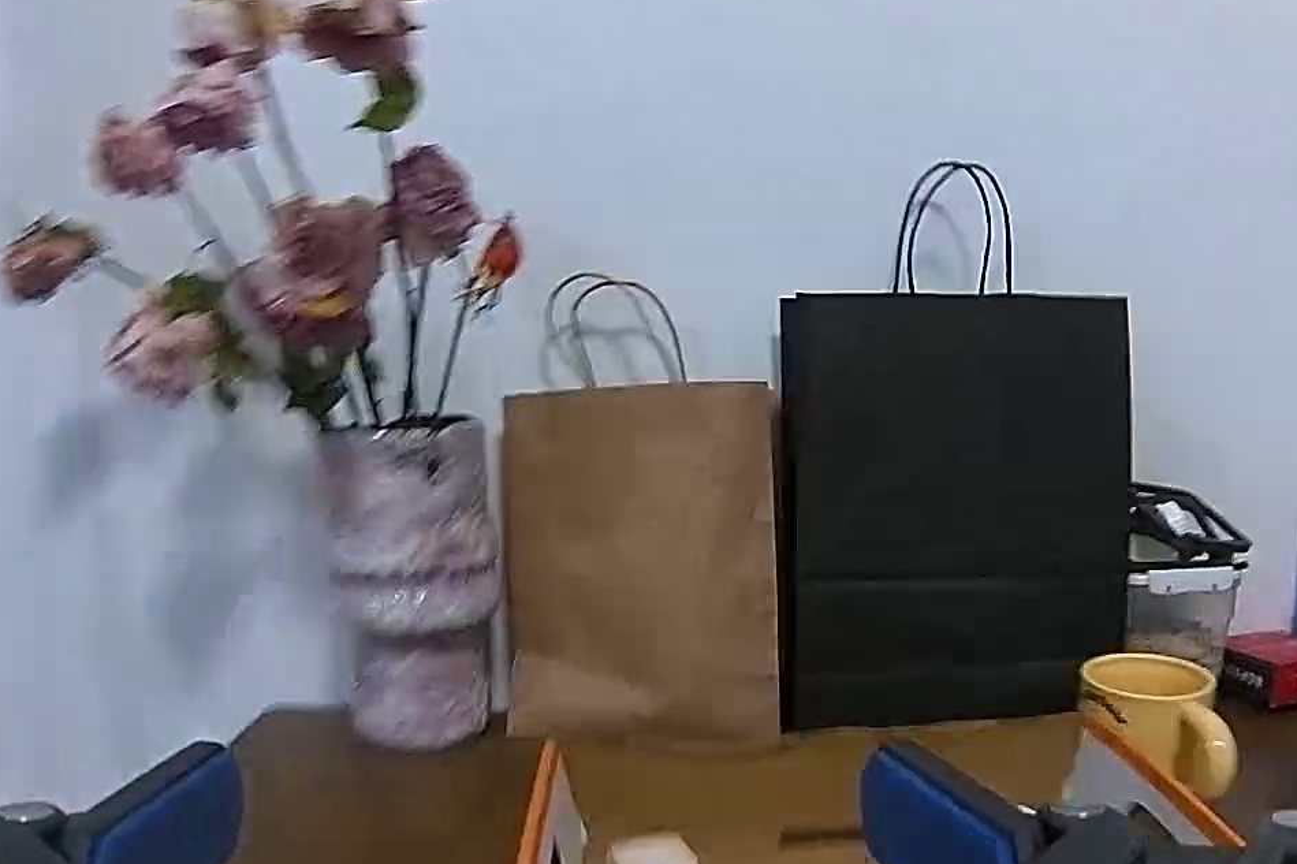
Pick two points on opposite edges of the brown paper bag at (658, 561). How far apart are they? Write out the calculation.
Physical span ≈ 20.2 cm
Opposite edges: (508, 564), (774, 559)
Span in the image = sqrt((774 - 508)^2 + (564 - 559)^2) = 266 px
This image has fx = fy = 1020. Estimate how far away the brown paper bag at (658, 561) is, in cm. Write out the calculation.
Distance from the camera = focal length * physical span / span in the image = 1020 * 20.2 / 266 = 77.5 cm
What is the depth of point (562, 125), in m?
0.77
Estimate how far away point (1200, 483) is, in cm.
74.7
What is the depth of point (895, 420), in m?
0.67
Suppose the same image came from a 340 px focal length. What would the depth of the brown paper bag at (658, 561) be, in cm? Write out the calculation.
Distance from the camera = focal length * physical span / span in the image = 340 * 20.2 / 266 = 25.8 cm
